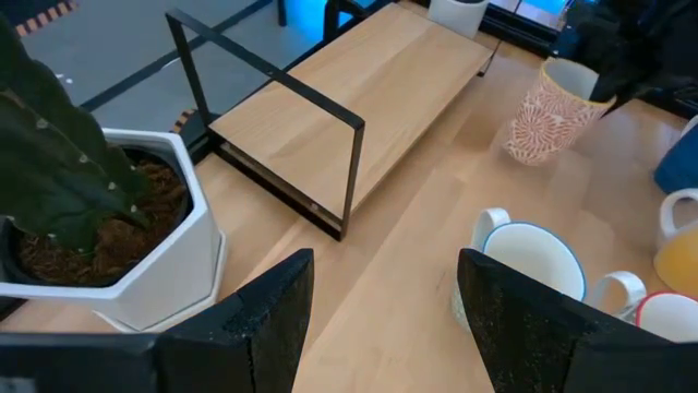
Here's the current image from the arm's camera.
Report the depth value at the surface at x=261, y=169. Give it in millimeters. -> Approximately 398 mm.
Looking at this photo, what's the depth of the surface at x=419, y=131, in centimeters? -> Somewhere near 44.1 cm.
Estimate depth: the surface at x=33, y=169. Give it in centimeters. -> 17.8 cm.
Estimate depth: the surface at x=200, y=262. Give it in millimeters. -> 276 mm.
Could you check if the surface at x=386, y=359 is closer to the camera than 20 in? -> yes
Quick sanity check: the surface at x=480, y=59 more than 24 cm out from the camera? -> yes
